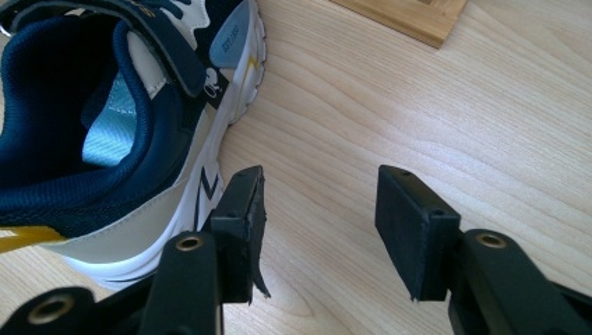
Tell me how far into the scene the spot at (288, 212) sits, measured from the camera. 0.185m
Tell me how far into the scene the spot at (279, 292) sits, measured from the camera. 0.174m
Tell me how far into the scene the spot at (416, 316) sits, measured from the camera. 0.165m
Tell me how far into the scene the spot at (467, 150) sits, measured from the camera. 0.185m
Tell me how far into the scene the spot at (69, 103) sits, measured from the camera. 0.148m
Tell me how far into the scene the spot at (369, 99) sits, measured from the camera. 0.199m
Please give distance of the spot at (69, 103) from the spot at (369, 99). 0.168m
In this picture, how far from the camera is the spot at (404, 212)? 0.083m
